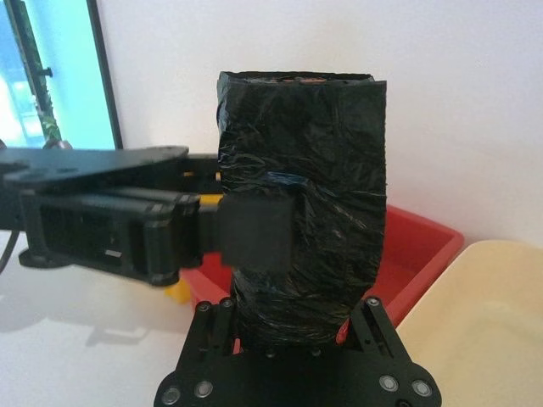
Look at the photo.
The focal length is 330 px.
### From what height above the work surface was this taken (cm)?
27.2 centimeters.

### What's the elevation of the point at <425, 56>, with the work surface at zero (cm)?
21.6 centimeters.

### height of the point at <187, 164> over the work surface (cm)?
20.9 centimeters.

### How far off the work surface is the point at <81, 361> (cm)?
0.0 centimeters.

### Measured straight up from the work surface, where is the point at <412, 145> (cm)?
12.6 centimeters.

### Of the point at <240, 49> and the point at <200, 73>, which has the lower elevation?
The point at <200, 73>.

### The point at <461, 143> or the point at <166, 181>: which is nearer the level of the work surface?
The point at <461, 143>.

